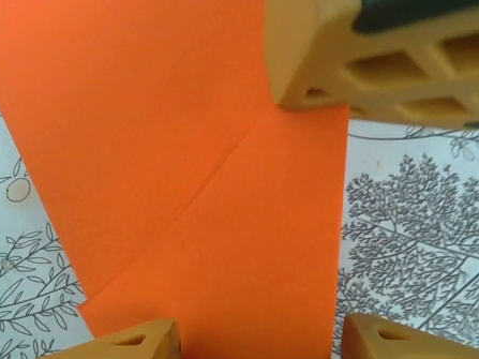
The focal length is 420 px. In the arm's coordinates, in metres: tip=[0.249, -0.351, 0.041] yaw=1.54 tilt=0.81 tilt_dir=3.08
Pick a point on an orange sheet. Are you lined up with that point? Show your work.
Orange sheet: pixel (182, 137)
Going straight down, the gripper lands at: (260, 337)
Error right in the image ≈ -0.020 m
Error up in the image ≈ 0.051 m
Image right, in the arm's axes = (cos(yaw), sin(yaw)) = (cos(1.54), sin(1.54)) = (0.031, 1.000)
Image up, in the arm's axes = (-sin(yaw), cos(yaw)) = (-1.000, 0.031)
Move = error right · image right + error up · image up = -0.020 · (0.031, 1.000) + 0.051 · (-1.000, 0.031) = (-0.052, -0.018) m
New position = tip + move = (0.249, -0.351) + (-0.052, -0.018) = (0.197, -0.369) m
Length of the move = √((-0.052)² + (-0.018)²) = 0.055 m
Lined up (within 0.02 m)? 0.055 ≥ 0.02, so no
